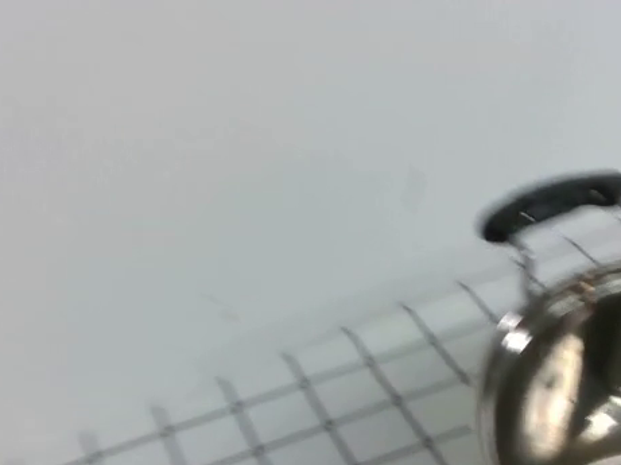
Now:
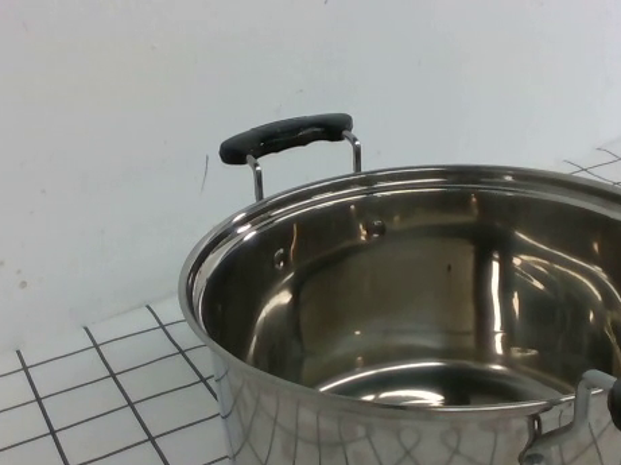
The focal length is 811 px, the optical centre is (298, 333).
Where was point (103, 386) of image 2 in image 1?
[319, 442]
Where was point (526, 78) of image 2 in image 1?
out of view
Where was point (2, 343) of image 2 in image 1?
[210, 379]
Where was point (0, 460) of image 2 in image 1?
out of view
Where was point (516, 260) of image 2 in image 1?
out of view
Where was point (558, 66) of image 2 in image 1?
out of view
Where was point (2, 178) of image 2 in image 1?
[224, 227]
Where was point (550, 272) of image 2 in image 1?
out of view
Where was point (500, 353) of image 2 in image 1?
out of view
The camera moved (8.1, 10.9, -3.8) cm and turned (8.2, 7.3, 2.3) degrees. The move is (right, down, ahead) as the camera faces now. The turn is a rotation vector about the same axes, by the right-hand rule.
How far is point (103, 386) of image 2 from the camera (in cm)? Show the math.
Same point in image 1: (319, 442)
Lens distortion: small
With the camera's turn undone = (319, 442) rotated by (-8.2, -7.3, -2.3) degrees = (221, 565)
Shift in y = 565 - 386 = 179 px
Pixels from centre = 565 - 333 = 232 px
Depth = (focal length · move down - pixels from centre · move ahead) / shift = (811 · 10.9 - 232 · (-3.8)) / 179 = (8839.9 - (-881.6)) / 179 = 9721.5 / 179 = 54.3 cm
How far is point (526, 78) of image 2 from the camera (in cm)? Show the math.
Same point in image 1: out of view, so can't triangulate
Estimated depth ≈ 75.2 cm
